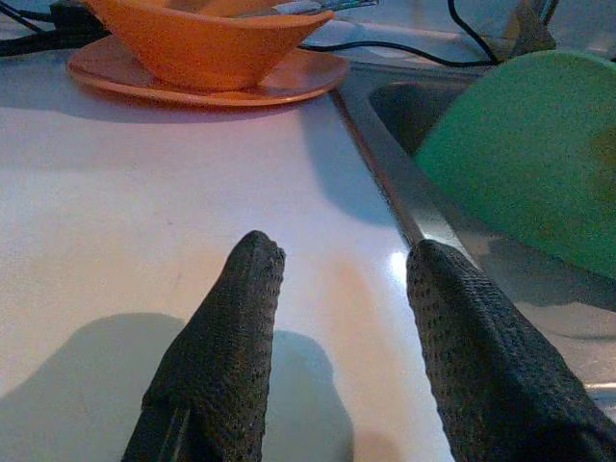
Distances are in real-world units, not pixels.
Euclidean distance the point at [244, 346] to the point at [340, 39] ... 49.3 centimetres
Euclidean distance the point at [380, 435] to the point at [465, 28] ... 48.1 centimetres
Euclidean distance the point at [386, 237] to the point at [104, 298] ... 11.4 centimetres
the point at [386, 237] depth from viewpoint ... 17.4 centimetres
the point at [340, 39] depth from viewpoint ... 47.9 centimetres
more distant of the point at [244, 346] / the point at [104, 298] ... the point at [104, 298]
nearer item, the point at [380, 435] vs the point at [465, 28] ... the point at [380, 435]
